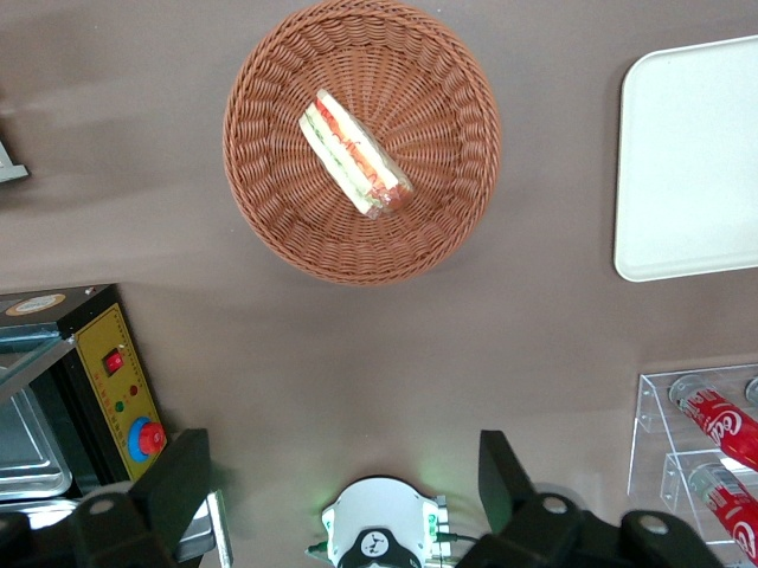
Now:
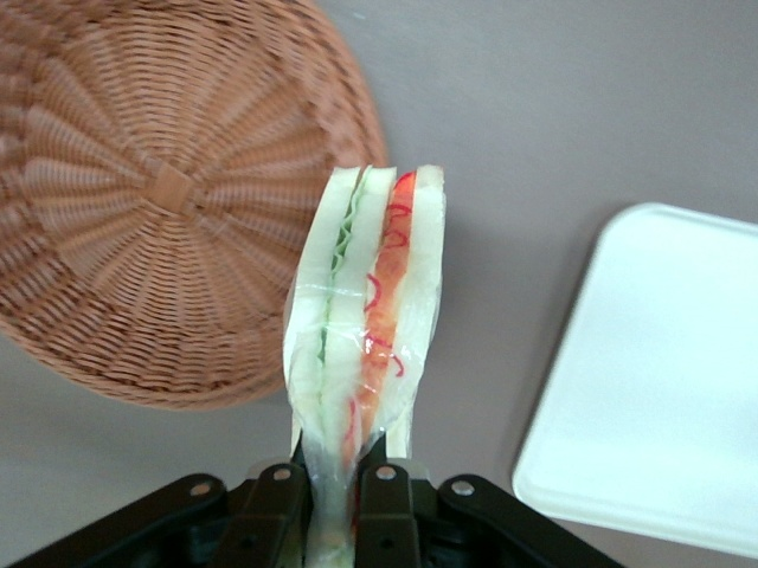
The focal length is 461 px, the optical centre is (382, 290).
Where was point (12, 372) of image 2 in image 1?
[287, 305]
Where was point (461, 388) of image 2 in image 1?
[564, 216]
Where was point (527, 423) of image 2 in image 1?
[613, 224]
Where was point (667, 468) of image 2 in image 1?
[716, 222]
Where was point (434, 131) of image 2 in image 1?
[501, 61]
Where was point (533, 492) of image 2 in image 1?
[632, 271]
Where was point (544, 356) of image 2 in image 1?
[610, 176]
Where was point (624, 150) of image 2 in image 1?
[621, 26]
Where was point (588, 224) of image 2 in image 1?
[612, 81]
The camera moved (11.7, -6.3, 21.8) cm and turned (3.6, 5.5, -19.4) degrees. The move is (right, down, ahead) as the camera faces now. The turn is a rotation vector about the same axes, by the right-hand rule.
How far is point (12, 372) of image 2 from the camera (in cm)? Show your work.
In image 1: (287, 305)
Lens distortion: small
Without the rotation = (287, 305) rotated by (-3.6, -5.5, 19.4) degrees = (236, 293)
Disparity in x = 236 - 12 = 224 px
Pixels from centre = 236 - 382 = -146 px
Depth = (focal length * move right - pixels from centre * move ahead) / disparity = (461 * 11.7 - (-146) * 21.8) / 224 = (5393.7 - (-3182.8)) / 224 = 8576.5 / 224 = 38.3 cm
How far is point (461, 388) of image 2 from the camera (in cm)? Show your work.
In image 1: (564, 216)
Lens distortion: small
Without the rotation = (564, 216) rotated by (-3.6, -5.5, 19.4) degrees = (523, 302)
Disparity in y = 302 - 388 = -86 px
Pixels from centre = 302 - 290 = 12 px
Depth = (focal length * move down - pixels from centre * move ahead) / disparity = (461 * (-6.3) - 12 * 21.8) / (-86) = (-2904.3 - 261.6) / (-86) = -3165.9 / (-86) = 36.8 cm
